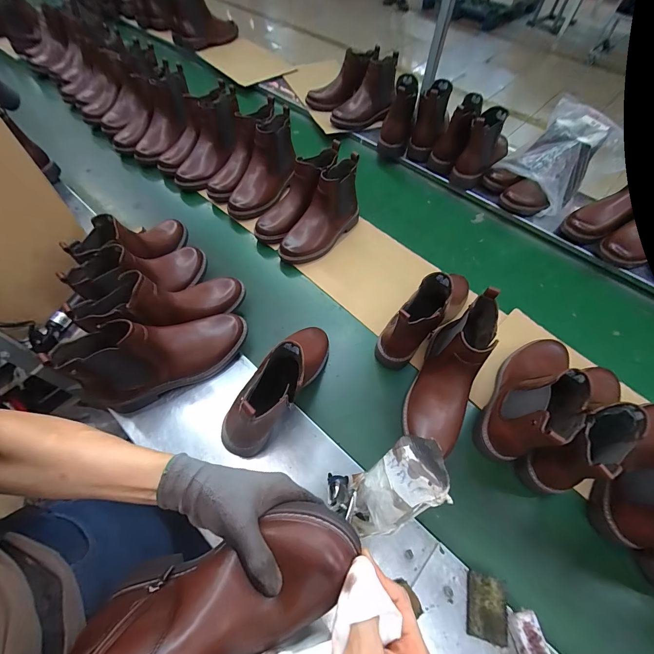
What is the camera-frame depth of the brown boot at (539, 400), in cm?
54.1
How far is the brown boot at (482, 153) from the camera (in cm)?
90.0
